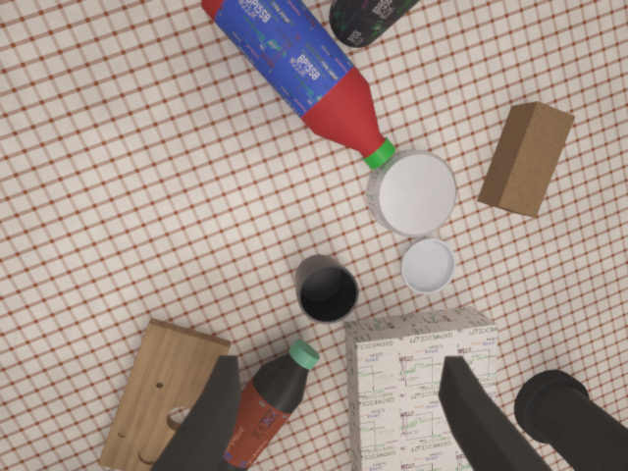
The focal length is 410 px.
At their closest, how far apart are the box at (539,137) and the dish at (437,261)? about 5.7 centimeters
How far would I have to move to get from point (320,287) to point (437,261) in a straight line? about 13.2 centimeters
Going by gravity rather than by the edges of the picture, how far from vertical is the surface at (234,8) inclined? about 55 degrees
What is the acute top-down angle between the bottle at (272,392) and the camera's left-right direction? about 52 degrees
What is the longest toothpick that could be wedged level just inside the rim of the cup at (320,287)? about 5.3 centimeters
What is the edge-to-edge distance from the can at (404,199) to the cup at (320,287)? about 5.6 centimeters
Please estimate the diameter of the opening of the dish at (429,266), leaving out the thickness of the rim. about 5.6 centimeters
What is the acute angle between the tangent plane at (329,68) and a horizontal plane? about 12 degrees
